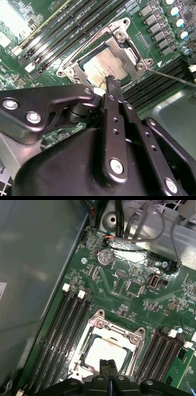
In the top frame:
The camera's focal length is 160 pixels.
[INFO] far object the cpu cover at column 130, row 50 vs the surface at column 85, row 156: cpu cover at column 130, row 50
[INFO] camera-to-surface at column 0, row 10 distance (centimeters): 16
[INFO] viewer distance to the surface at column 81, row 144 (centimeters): 7
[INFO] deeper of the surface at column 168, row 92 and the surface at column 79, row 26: surface at column 168, row 92
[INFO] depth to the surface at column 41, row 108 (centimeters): 8
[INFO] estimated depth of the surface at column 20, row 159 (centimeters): 6
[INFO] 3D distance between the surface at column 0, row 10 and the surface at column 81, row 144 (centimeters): 16
